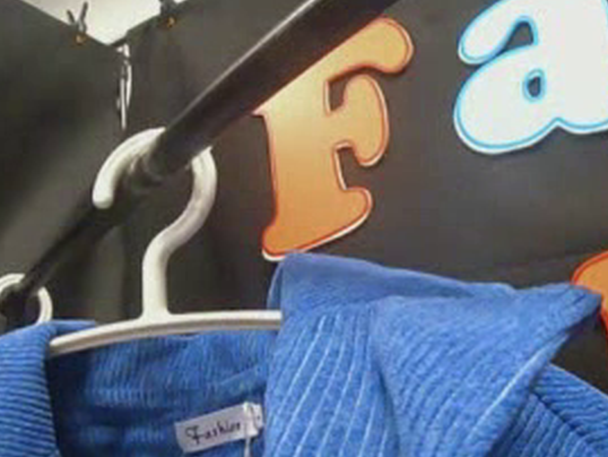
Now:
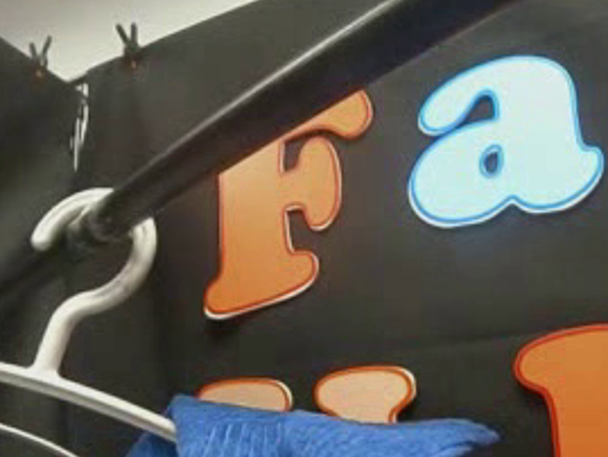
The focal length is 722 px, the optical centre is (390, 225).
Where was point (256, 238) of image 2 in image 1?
[308, 179]
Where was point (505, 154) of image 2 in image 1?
[547, 78]
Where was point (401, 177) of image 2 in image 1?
[446, 107]
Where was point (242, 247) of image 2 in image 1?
[295, 189]
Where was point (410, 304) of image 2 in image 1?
[464, 230]
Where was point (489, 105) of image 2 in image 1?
[527, 30]
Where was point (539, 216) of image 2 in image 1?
[585, 136]
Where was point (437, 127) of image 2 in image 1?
[477, 56]
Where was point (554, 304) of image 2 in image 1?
[607, 222]
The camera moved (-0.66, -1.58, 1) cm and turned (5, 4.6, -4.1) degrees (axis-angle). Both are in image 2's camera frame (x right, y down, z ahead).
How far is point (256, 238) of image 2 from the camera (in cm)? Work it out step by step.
In image 1: (308, 179)
Lens distortion: small
Without the rotation = (308, 179) rotated by (-5, -4.6, 4.1) degrees = (250, 234)
Parallax in x = 250 - 256 = -6 px, too small to triangulate
Depth ~ 98.2 cm
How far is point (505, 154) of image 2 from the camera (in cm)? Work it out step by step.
In image 1: (547, 78)
Lens distortion: too large to triangulate
Depth ~ 86.4 cm
